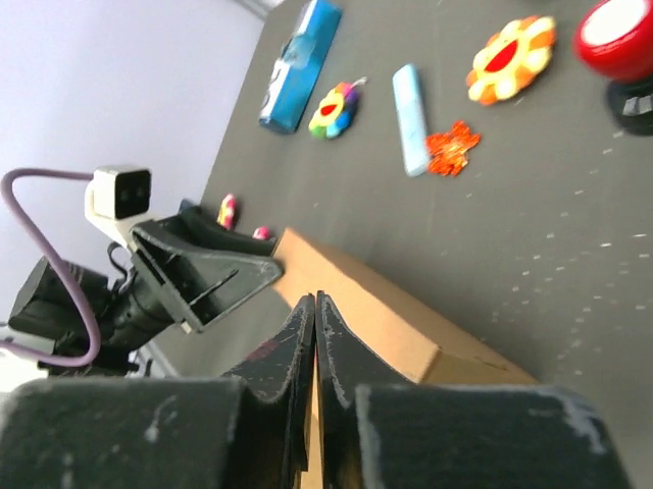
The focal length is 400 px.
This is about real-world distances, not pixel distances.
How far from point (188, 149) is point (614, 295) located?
768 mm

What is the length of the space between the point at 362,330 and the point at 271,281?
10.5 cm

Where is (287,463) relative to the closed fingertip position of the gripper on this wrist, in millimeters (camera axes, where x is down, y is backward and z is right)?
(11, 91, -2)

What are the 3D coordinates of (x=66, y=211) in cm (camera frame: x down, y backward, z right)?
(-6.5, -70.6, -46.3)

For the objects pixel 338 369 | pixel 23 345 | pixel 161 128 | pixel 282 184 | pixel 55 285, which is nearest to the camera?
pixel 338 369

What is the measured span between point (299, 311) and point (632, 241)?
0.195 meters

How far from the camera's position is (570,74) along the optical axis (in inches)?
10.53

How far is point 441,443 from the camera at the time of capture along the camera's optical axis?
0.030 metres

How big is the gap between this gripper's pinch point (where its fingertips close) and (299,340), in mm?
50

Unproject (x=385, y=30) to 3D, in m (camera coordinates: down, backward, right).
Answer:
(-0.253, -0.461, 0.068)

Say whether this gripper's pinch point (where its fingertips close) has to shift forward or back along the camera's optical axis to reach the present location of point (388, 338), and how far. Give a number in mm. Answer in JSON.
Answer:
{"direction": "forward", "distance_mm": 51}

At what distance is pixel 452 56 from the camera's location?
361 mm

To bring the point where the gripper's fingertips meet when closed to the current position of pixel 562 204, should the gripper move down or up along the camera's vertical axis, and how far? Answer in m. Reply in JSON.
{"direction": "up", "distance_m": 0.047}

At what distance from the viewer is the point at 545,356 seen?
0.228m

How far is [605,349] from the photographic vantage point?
207mm

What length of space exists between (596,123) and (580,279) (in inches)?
3.92

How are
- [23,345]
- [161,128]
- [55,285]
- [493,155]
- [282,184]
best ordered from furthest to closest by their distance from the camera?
[161,128], [282,184], [23,345], [55,285], [493,155]

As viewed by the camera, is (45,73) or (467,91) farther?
(45,73)

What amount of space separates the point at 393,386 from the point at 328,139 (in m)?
0.475

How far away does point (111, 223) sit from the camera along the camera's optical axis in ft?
1.070

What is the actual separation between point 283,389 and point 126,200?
322 millimetres

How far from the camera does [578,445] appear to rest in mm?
31

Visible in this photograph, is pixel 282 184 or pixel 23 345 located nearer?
pixel 23 345

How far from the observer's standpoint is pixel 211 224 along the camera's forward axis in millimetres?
366

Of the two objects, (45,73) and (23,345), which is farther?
(45,73)

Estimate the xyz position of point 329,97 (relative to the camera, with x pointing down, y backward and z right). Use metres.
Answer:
(-0.181, -0.480, 0.003)

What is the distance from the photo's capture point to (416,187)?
1.140 ft
